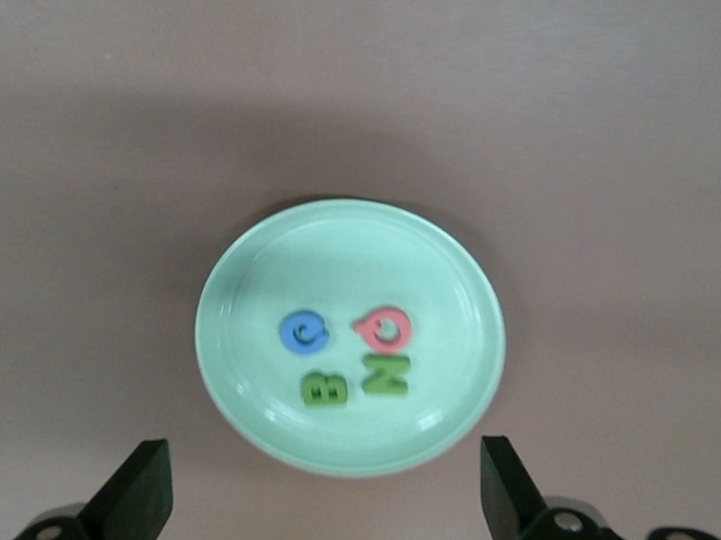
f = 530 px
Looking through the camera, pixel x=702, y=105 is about 0.301 m away.
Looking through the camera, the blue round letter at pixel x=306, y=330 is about 0.357 m away.
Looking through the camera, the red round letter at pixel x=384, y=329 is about 0.357 m away.
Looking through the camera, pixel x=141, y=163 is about 0.330 m away.
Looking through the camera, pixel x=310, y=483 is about 0.410 m away.
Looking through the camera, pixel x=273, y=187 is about 0.331 m away.
